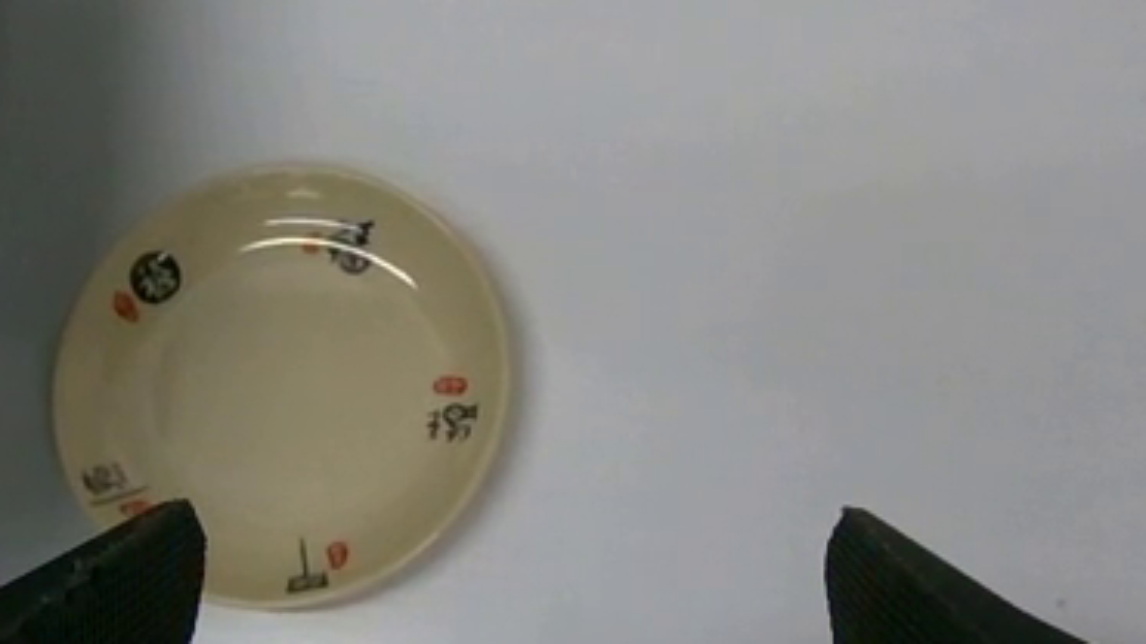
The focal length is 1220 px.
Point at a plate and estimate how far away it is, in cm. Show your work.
Position in the image: (286, 357)
Edges: (102, 260), (467, 500)
Size in the image = √((467 − 102)² + (500 − 260)²) = 437 px
Physical size ≈ 15.0 cm
Distance from the camera = focal length × physical size ÷ size in the image = 1220 × 15.0 ÷ 437 = 41.9 cm
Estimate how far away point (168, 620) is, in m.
0.139
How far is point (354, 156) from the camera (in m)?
0.438
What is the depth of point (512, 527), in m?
0.401
